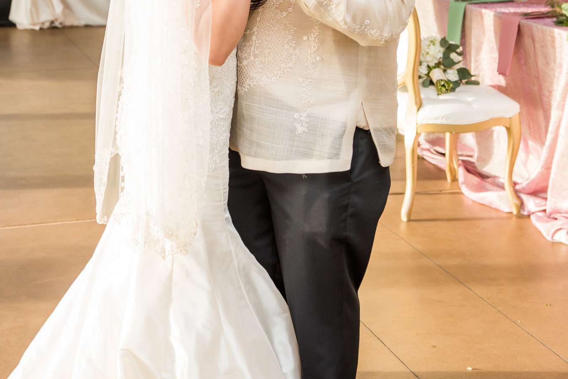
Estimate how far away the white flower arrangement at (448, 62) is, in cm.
383.2
